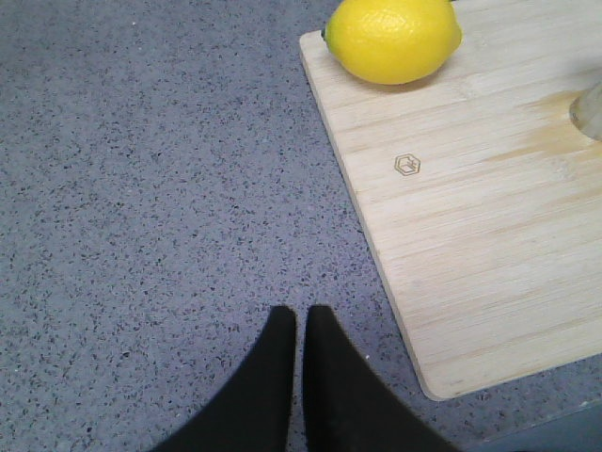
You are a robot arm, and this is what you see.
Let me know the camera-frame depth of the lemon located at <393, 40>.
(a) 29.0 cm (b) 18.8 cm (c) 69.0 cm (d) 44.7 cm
a
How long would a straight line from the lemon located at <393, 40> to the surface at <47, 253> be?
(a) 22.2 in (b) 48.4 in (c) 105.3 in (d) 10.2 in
d
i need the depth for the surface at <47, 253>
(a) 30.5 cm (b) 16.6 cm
a
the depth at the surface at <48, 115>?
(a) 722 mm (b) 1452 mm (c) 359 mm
c
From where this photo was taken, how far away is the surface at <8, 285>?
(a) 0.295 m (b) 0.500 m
a
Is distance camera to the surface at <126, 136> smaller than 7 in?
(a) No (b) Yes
a
